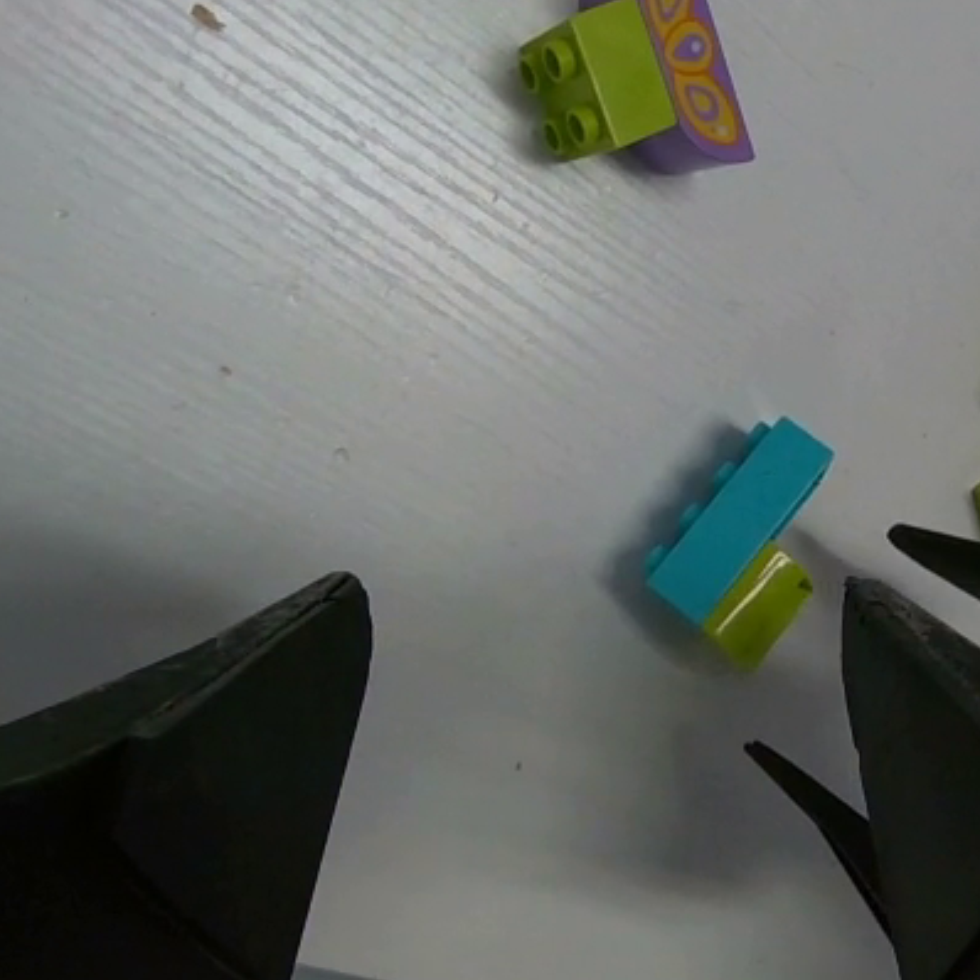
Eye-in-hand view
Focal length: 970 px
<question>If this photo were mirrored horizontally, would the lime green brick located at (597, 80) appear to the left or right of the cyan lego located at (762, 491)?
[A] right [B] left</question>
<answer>[A] right</answer>
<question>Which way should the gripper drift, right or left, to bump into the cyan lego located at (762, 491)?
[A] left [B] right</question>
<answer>[B] right</answer>
